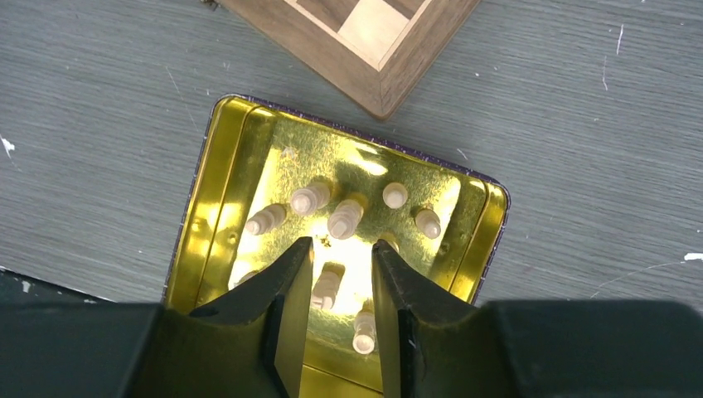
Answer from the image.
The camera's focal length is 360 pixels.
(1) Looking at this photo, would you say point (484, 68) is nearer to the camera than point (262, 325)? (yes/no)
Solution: No
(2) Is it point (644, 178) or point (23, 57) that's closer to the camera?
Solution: Point (644, 178)
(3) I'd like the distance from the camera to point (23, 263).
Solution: 284 mm
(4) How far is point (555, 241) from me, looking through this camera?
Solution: 237 mm
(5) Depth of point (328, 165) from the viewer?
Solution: 243 mm
